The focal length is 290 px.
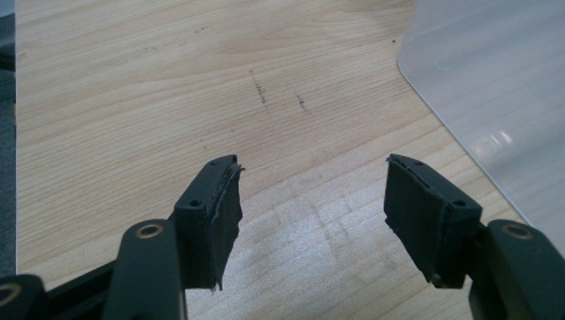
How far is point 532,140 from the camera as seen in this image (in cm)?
14.3

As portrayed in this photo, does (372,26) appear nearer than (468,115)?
No

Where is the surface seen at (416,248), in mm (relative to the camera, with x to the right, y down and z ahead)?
(39, 26, 84)

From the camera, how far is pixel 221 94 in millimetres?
183

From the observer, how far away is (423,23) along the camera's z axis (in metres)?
0.17

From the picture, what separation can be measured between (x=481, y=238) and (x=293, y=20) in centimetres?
19.0

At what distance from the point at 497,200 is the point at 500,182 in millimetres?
10

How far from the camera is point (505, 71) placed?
14.8cm

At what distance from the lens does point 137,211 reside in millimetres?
151

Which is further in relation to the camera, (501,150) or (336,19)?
(336,19)

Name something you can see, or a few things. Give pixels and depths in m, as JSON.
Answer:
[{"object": "wooden table", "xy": [133, 100], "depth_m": 0.185}]

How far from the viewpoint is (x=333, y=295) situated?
0.13m

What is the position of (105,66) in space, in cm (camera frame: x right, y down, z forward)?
(-12.3, -6.5, 20.0)

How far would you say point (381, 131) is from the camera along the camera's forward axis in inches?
6.48

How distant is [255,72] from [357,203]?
0.349 ft

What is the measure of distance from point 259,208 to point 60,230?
10.4cm

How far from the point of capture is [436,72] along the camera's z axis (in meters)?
0.17
